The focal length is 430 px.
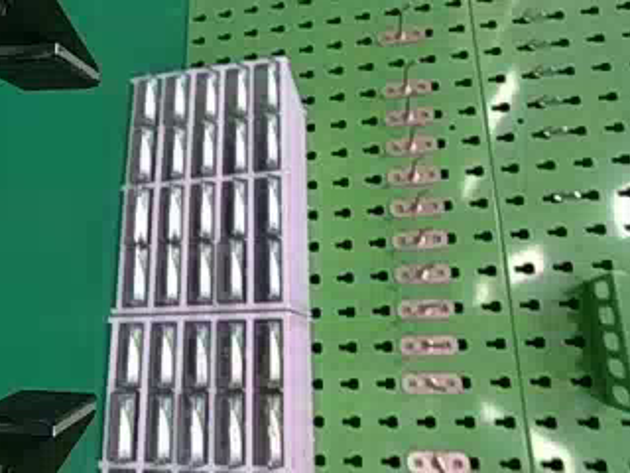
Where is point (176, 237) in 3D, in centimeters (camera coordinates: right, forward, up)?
(-17.1, 51.8, -0.1)

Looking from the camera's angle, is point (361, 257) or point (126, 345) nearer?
point (126, 345)

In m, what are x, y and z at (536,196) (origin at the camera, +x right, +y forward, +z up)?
(0.316, 0.616, 0.058)

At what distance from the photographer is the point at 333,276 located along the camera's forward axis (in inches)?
24.86

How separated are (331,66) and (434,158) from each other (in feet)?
0.77

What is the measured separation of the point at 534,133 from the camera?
0.64 metres

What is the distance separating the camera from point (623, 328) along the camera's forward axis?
19.27 inches

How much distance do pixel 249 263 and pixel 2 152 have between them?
0.860ft

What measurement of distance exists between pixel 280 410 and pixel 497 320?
1.058ft

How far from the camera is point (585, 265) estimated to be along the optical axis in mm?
584

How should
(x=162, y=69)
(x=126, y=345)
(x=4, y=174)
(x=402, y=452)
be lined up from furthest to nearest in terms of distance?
(x=162, y=69)
(x=402, y=452)
(x=126, y=345)
(x=4, y=174)

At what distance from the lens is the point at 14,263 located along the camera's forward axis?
0.38 m

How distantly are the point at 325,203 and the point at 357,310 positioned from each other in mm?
169

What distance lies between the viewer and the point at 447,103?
669 mm

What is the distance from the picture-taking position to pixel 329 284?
0.63 m

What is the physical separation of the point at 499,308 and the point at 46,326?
55.3 centimetres

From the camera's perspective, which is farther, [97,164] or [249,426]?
[97,164]

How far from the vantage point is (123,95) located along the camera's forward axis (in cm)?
56.6

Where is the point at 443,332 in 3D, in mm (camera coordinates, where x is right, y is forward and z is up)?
(177, 591, -132)

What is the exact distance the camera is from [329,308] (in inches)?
24.49

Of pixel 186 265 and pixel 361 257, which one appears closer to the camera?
pixel 186 265

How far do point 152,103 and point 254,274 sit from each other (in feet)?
0.90

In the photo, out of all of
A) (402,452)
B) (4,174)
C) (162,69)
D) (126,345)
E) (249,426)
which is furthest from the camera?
(162,69)
